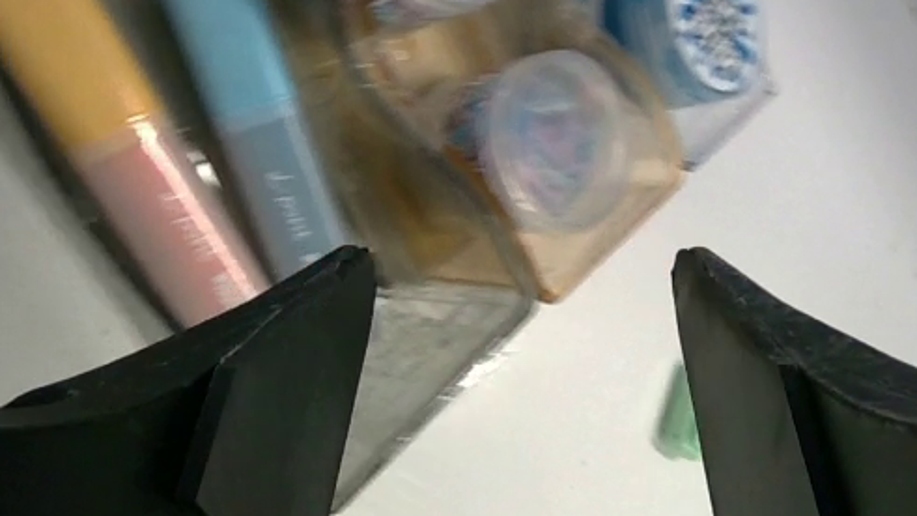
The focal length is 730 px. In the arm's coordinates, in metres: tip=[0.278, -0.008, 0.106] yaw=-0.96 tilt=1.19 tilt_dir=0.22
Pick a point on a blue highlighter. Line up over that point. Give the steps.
Blue highlighter: at (215, 0)
Going straight down, the gripper lands at: (307, 270)
Error right in the picture ≈ -0.039 m
Error up in the picture ≈ 0.068 m
Picture right, in the arm's axes = (cos(yaw), sin(yaw)) = (cos(-0.96), sin(-0.96)) = (0.574, -0.819)
Picture up, in the arm's axes = (-sin(yaw), cos(yaw)) = (0.819, 0.574)
Move = error right × picture right + error up × picture up = -0.039 × (0.574, -0.819) + 0.068 × (0.819, 0.574) = (0.033, 0.071) m
New position = tip + move = (0.278, -0.008) + (0.033, 0.071) = (0.311, 0.063) m
Length of the move = √(0.033² + 0.071²) = 0.078 m
Lined up to begin with (within 0.02 m)? 0.078 ≥ 0.02, so no
